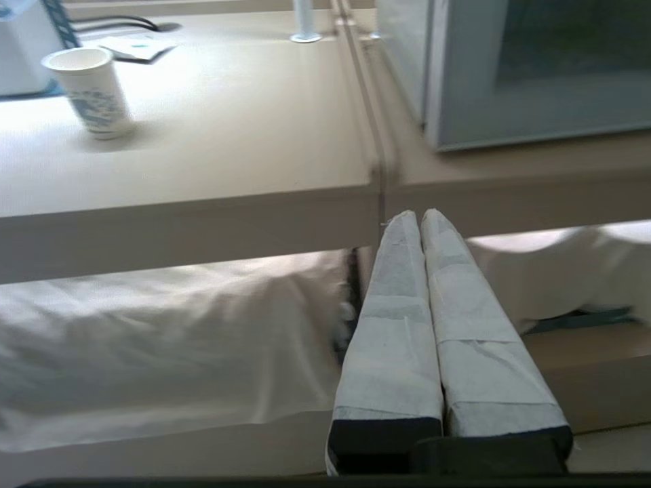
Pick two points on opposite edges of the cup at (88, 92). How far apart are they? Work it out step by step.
True size ~ 6.2 cm
Edge pixels: (72, 104), (115, 75)
Apparent size = sqrt((115 - 72)**2 + (104 - 75)**2) = 52 px
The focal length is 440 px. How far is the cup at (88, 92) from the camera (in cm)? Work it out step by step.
Depth = focal length * true size / apparent size = 440 * 6.2 / 52 = 52.5 cm
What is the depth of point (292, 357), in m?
0.809
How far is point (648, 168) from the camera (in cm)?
53.9
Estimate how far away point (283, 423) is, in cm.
88.3
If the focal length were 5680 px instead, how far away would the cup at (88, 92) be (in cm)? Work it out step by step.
Depth = focal length * true size / apparent size = 5680 * 6.2 / 52 = 677.2 cm
